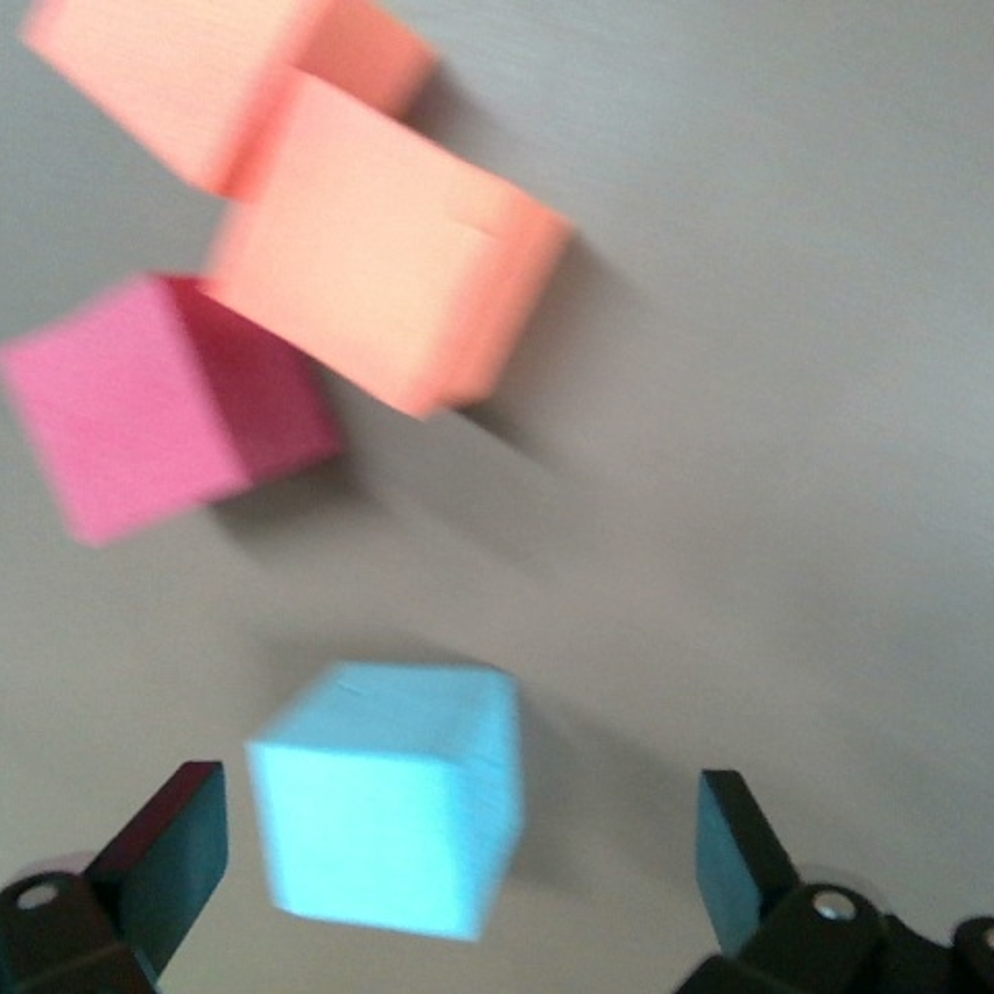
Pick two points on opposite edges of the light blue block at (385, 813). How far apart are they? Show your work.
Real span ~ 8.3 cm
Endpoints: (385, 663), (385, 928)
Span in the image = 928 - 663 = 265 px
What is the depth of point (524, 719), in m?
0.278
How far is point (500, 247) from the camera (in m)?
0.193
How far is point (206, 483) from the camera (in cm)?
21.9
